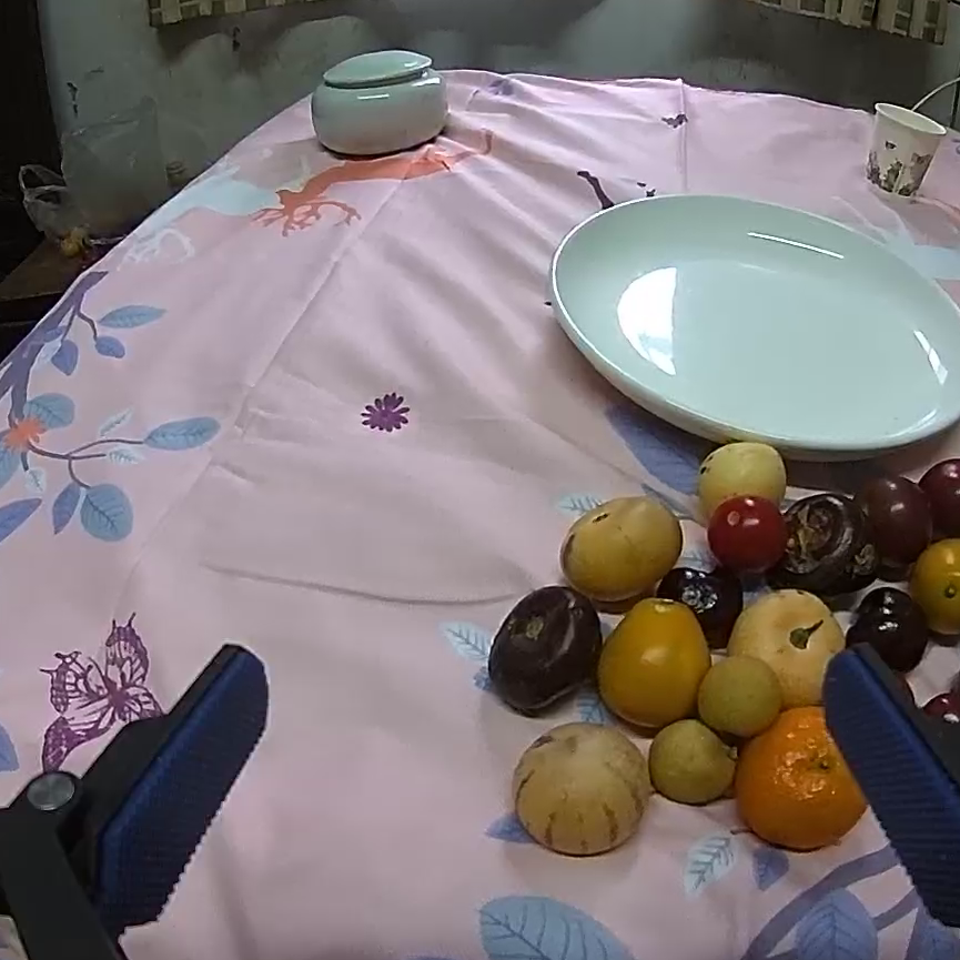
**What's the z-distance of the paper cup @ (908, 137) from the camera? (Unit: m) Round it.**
Depth: 0.51 metres.

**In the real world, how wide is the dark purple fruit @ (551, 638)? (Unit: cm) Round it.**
The dark purple fruit @ (551, 638): about 4 centimetres.

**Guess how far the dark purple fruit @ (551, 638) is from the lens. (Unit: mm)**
Roughly 219 millimetres.

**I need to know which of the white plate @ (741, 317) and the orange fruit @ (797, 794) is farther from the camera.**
The white plate, by depth.

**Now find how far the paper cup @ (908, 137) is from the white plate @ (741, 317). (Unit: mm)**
That's roughly 314 millimetres.

